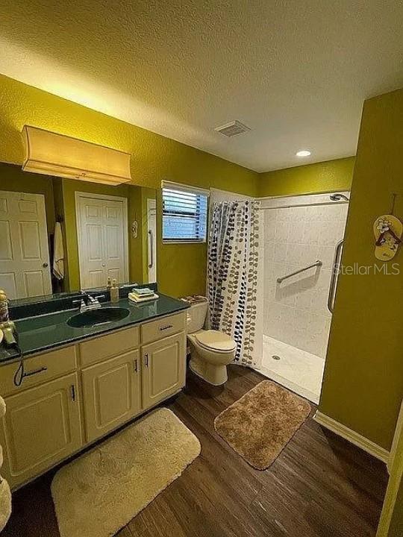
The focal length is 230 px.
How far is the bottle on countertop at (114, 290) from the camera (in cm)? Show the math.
Endpoints: (114, 279), (114, 302)
True span ≈ 19.4 cm
Span in the image = 302 - 279 = 23 px
Distance from the camera = focal length * true span / span in the image = 230 * 19.4 / 23 = 194.0 cm
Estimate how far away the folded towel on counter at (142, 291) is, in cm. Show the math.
Endpoints: (131, 291), (153, 291)
True span ≈ 19.7 cm
Span in the image = 153 - 131 = 22 px
Distance from the camera = focal length * true span / span in the image = 230 * 19.7 / 22 = 206.0 cm
